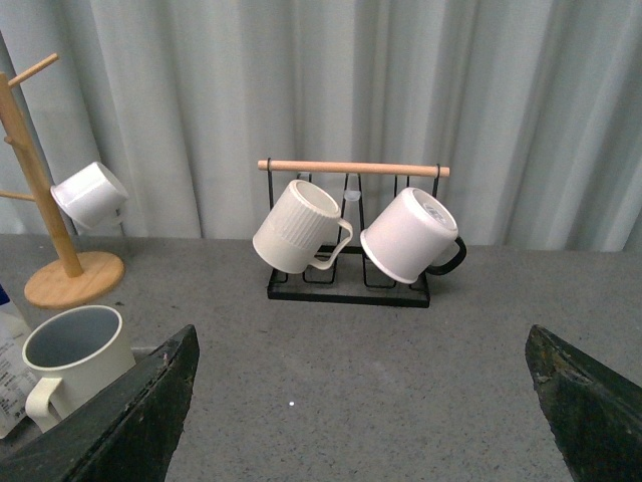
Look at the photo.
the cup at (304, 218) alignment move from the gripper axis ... left 0.030 metres, then down 0.145 metres
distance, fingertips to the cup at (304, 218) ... 0.392 metres
